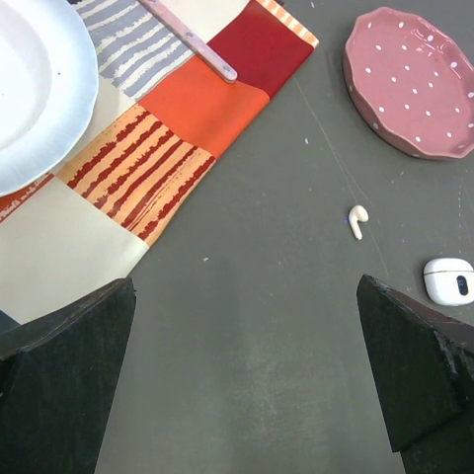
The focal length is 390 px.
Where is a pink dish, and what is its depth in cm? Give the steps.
Location: (416, 88)
Endpoints: (358, 17), (467, 154)
Span in pixels = sqrt((467 - 358)^2 + (154 - 17)^2) = 175 px
True span: about 19.2 cm
Distance from the camera = focal length * true span / span in pixels = 390 * 19.2 / 175 = 42.8 cm
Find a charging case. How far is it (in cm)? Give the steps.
Location: (450, 281)
Endpoints: (451, 258), (451, 305)
Span in pixels = 305 - 258 = 47 px
True span: about 4.4 cm
Distance from the camera = focal length * true span / span in pixels = 390 * 4.4 / 47 = 36.5 cm
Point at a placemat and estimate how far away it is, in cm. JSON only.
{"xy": [34, 249], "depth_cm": 26.1}
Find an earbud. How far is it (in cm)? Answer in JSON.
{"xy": [358, 214], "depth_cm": 35.7}
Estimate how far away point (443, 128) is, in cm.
43.6
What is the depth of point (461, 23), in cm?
53.5
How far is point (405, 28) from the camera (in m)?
0.463
